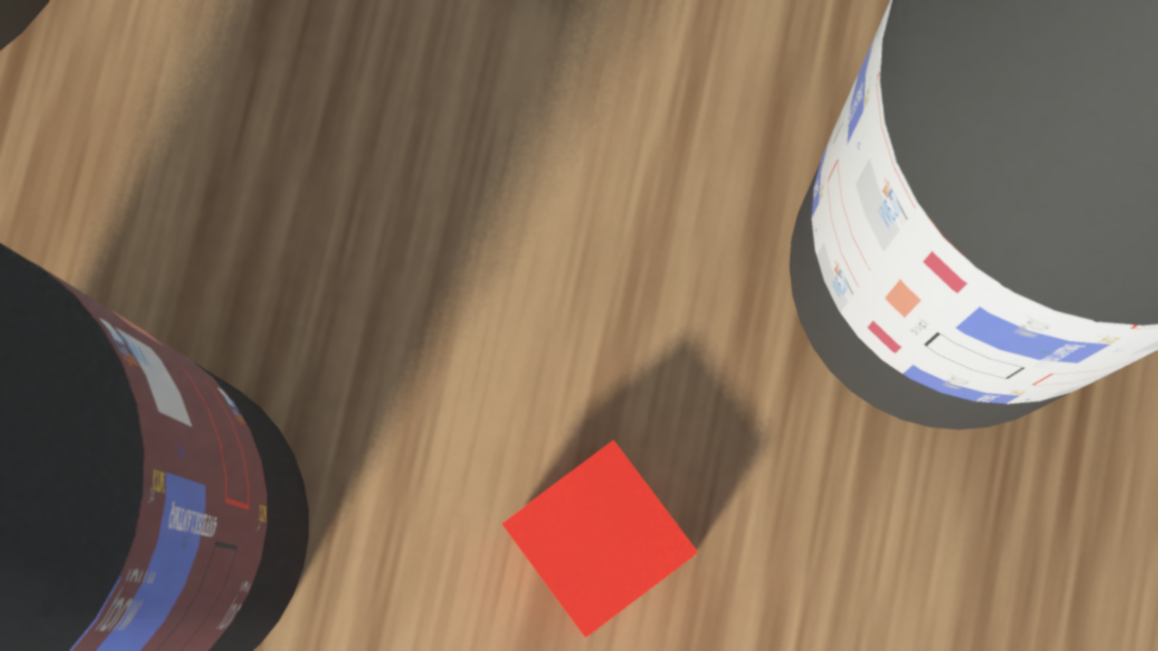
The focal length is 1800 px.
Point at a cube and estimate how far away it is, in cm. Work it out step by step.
Pixel: (599, 539)
Opposite edges: (557, 483), (641, 595)
Size in pixels = √((641 − 557)² + (595 − 483)²) = 140 px
Physical size ≈ 2.3 cm
Depth = focal length × physical size / size in pixels = 1800 × 2.3 / 140 = 29.6 cm
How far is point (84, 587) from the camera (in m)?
0.20
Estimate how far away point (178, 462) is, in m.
0.23
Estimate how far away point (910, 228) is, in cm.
22.3
